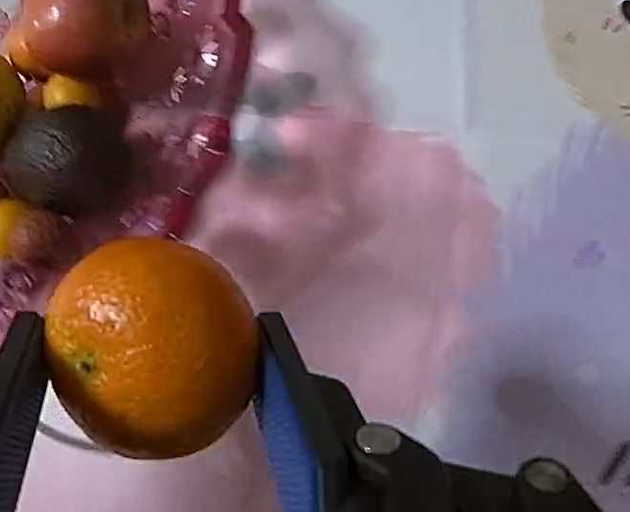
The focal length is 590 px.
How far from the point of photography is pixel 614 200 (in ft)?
0.868

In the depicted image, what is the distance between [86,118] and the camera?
252mm

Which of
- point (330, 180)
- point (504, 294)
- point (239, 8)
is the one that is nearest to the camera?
point (239, 8)

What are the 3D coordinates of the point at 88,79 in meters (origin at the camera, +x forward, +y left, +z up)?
(0.275, 0.115, 0.091)

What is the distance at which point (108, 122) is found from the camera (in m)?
0.259

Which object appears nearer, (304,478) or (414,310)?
(304,478)

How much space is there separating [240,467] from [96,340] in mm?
187

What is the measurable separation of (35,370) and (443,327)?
20.3 centimetres

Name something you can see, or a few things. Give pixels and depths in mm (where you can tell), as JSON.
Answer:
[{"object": "smooth printed cloth", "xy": [575, 50], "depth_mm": 282}, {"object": "round orange", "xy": [149, 346], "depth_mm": 97}, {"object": "pink faceted glass dish", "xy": [203, 50]}]

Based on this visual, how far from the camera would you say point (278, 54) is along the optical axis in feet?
0.999

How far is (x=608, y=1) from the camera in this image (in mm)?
284

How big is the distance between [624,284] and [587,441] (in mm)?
73

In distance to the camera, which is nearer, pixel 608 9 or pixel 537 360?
pixel 537 360

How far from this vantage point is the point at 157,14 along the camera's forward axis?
28.6 cm

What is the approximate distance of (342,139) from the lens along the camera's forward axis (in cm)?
29.0

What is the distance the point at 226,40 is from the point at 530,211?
162 mm

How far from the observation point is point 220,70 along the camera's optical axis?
238 mm

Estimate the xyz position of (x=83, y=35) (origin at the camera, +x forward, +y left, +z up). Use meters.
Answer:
(0.246, 0.106, 0.104)
